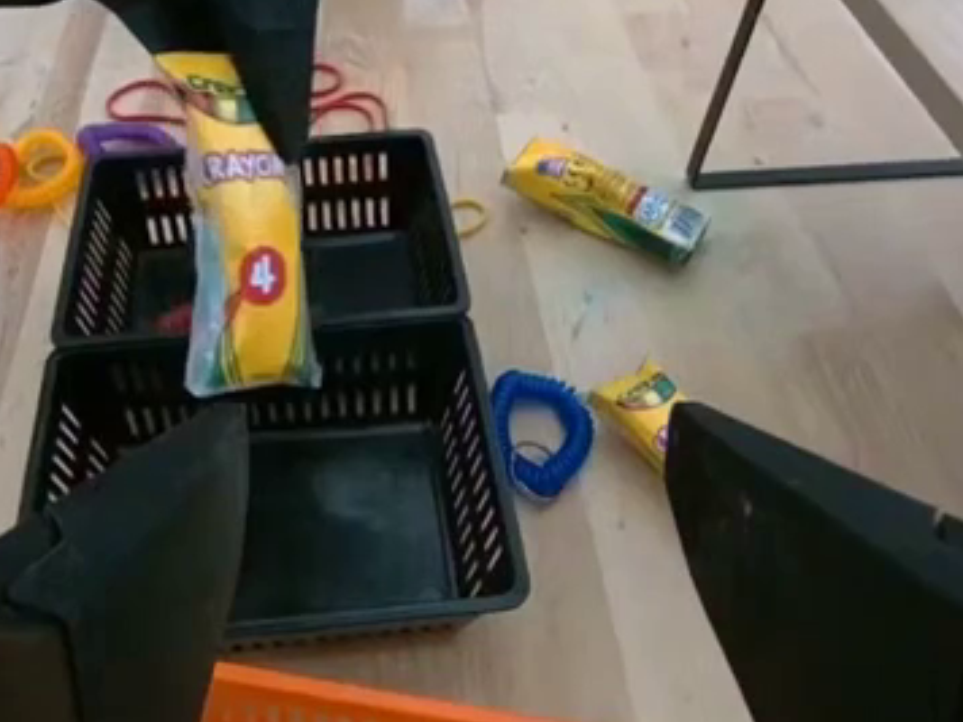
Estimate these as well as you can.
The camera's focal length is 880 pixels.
Query: how far do I still have to push forward to be even with the black basket @ (380, 523)
Result: 18.0 cm
Query: What's the straight-line gap from fingertip to the blue coil?
Result: 23.7 cm
Query: Q: in the gripper's frame, how should the end effector translate to align with the black basket @ (380, 523)?
Result: 0.7 cm left, 14.2 cm down
Query: How far is the yellow crayon pack @ (585, 190) displaced sideways from the gripper fingers?
Result: 9.1 cm right
Query: Would the yellow packet @ (247, 309) remain out ahead of the end effector after it moves 6 cm forward?
Result: yes
Query: Horizontally speaking, is the yellow packet @ (247, 309) right of the tool tip?
Result: no
